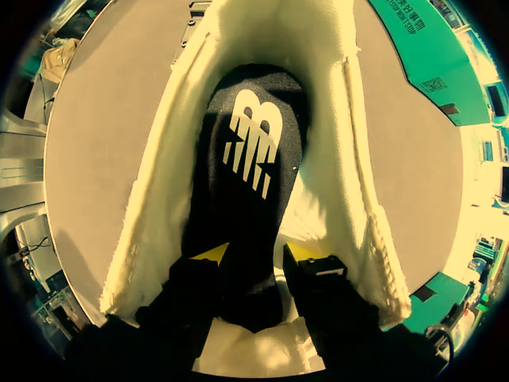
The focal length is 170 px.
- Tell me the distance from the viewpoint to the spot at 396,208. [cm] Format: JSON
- {"result_cm": 15.3}
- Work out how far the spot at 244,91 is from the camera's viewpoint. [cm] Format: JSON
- {"result_cm": 9.5}
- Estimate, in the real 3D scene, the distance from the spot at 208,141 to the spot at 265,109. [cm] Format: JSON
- {"result_cm": 4.0}
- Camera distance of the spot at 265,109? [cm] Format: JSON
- {"result_cm": 9.6}
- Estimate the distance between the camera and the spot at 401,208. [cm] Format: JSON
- {"result_cm": 15.4}
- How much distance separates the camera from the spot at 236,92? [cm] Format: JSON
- {"result_cm": 9.4}
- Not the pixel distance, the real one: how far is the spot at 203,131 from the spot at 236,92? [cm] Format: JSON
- {"result_cm": 3.2}
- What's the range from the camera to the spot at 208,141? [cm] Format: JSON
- {"result_cm": 9.6}
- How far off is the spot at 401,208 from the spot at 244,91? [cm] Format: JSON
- {"result_cm": 21.9}
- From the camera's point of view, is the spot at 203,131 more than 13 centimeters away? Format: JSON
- {"result": false}
